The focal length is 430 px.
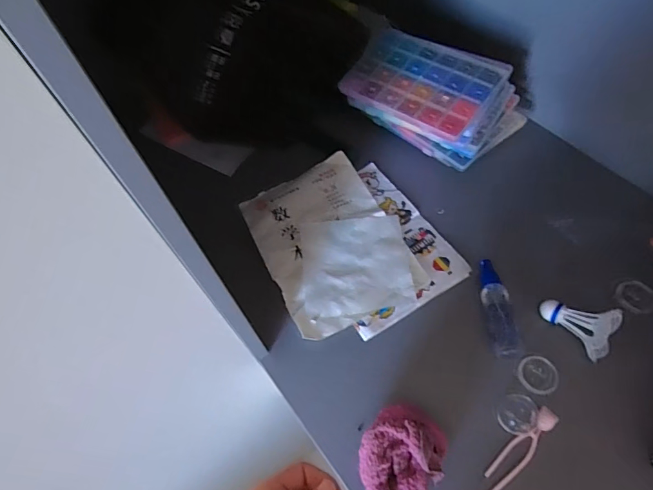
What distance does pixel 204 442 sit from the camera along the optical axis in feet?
2.586

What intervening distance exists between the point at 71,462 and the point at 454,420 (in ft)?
1.565

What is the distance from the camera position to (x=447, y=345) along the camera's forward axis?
1.672 feet

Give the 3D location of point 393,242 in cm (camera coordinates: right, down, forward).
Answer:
(9.3, -0.3, 59.1)

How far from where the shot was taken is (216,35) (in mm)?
700

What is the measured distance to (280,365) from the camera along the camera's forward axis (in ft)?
1.684

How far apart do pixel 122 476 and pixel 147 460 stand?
0.044m

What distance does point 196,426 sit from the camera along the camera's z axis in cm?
76.2

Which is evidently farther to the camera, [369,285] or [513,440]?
[369,285]

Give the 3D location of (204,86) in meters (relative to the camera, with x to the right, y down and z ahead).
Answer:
(-0.201, -0.261, 0.709)

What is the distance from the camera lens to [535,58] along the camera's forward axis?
64.3 cm

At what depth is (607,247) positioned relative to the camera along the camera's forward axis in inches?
22.23

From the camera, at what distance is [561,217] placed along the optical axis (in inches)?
24.12

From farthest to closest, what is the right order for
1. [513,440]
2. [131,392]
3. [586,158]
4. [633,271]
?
1. [586,158]
2. [131,392]
3. [633,271]
4. [513,440]

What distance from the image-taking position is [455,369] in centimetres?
49.8

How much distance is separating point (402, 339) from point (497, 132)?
0.338 metres

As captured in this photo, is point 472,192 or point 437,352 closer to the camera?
point 437,352

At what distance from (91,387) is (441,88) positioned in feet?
1.928

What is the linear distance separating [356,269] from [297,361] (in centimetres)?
14.3

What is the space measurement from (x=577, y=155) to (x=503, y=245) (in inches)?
8.61

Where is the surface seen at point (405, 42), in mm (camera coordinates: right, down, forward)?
(115, -294, 623)

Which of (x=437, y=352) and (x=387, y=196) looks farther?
(x=387, y=196)

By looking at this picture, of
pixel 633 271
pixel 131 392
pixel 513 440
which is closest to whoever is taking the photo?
pixel 513 440
